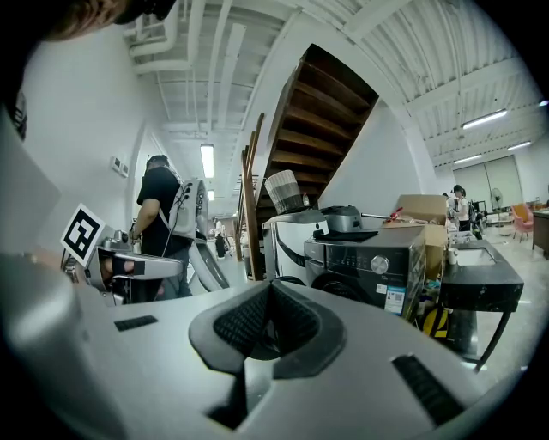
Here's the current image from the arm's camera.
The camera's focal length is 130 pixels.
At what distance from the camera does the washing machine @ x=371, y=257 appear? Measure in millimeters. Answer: around 421mm
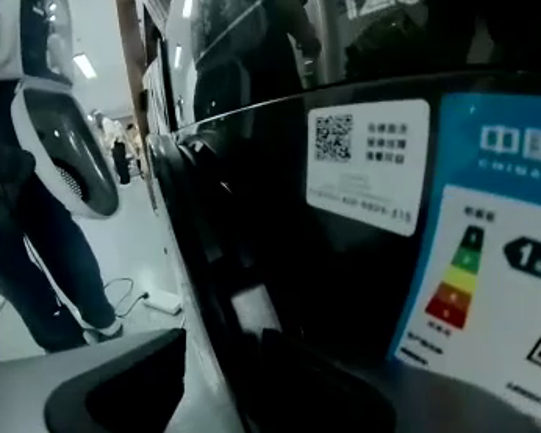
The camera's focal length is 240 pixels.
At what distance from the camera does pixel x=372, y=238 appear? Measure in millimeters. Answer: around 75mm
